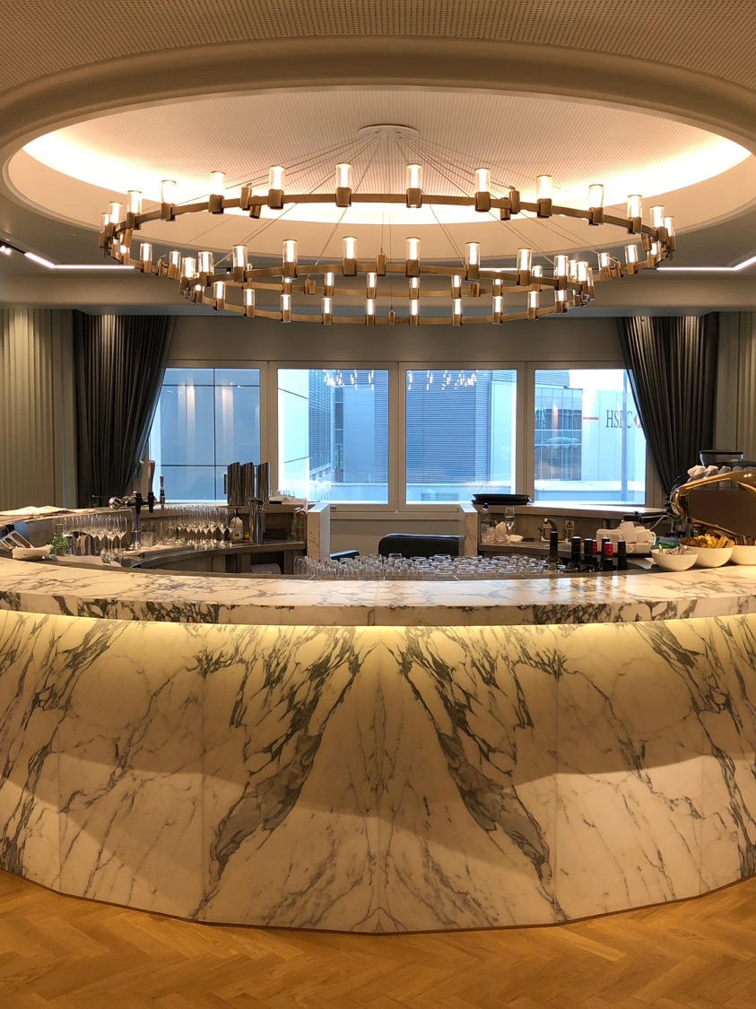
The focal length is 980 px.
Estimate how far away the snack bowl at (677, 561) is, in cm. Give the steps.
Endpoints: (651, 558), (697, 559)
Actual size ~ 18.5 cm
Size in the image = sqrt((697 - 651)**2 + (559 - 558)**2) = 46 px
Depth = focal length * actual size / size in the image = 980 * 18.5 / 46 = 394.1 cm
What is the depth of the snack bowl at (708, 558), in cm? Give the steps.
Endpoints: (689, 549), (733, 547)
Actual size ~ 18.3 cm
Size in the image = sqrt((733 - 689)**2 + (549 - 547)**2) = 44 px
Depth = focal length * actual size / size in the image = 980 * 18.3 / 44 = 407.6 cm
